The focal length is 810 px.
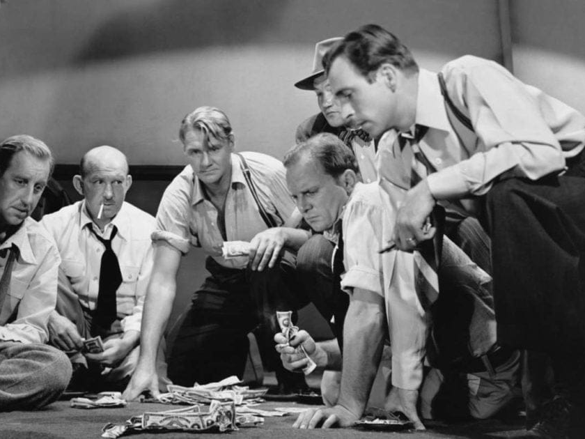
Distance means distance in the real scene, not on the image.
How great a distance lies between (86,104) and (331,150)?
2.38 metres

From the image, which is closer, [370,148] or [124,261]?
[370,148]

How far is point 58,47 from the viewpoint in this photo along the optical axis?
4.54 meters

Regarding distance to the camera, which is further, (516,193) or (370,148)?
(370,148)

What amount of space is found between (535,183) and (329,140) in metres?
0.94

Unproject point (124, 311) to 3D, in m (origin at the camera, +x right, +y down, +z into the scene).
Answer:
(-0.73, 0.40, 3.50)

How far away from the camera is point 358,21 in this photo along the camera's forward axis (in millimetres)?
4382

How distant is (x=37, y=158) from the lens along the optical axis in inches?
115

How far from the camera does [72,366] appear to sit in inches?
124

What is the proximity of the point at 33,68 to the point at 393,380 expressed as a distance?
3.25 m

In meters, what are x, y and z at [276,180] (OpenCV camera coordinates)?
(-0.07, -0.16, 3.37)

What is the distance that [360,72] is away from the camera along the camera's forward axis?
6.39ft

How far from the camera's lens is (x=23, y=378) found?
2525mm

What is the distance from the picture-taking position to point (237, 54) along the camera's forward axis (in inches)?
176

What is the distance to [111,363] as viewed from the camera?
3267 millimetres

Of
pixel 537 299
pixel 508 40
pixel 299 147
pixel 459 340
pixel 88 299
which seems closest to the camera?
pixel 537 299

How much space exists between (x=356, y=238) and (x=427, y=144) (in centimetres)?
36

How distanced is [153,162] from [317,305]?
6.26 ft

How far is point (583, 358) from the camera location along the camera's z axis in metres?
1.78

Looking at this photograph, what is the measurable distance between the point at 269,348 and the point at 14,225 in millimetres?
1213

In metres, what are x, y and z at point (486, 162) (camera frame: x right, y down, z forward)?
(0.42, -0.12, 1.77)

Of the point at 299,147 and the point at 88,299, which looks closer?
the point at 299,147

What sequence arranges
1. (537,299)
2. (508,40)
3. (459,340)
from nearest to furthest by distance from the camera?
(537,299) < (459,340) < (508,40)
